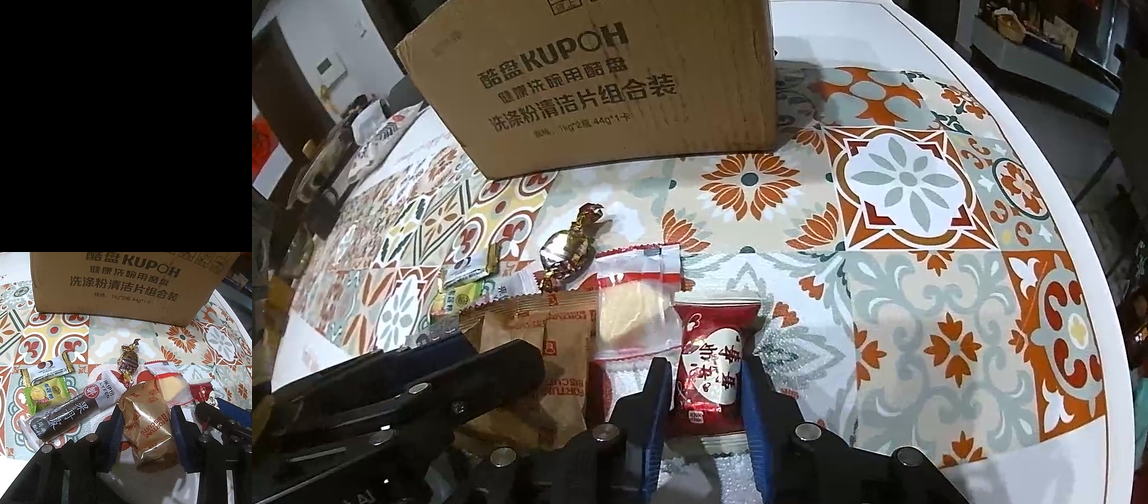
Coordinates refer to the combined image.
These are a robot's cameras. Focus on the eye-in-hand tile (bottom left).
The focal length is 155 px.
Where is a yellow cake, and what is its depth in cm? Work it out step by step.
Location: (171, 385)
Edges: (158, 360), (183, 404)
Apparent span = sqrt((183 - 158)^2 + (404 - 360)^2) = 51 px
True span: about 6.0 cm
Distance = focal length * true span / apparent span = 155 * 6.0 / 51 = 18.2 cm
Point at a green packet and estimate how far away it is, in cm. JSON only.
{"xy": [49, 394], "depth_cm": 11.7}
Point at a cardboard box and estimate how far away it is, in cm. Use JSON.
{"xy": [124, 269], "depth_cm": 13.8}
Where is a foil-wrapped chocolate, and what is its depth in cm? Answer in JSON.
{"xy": [128, 360], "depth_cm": 16.2}
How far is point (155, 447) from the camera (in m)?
0.103
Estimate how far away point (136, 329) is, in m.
0.206
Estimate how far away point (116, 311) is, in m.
0.192
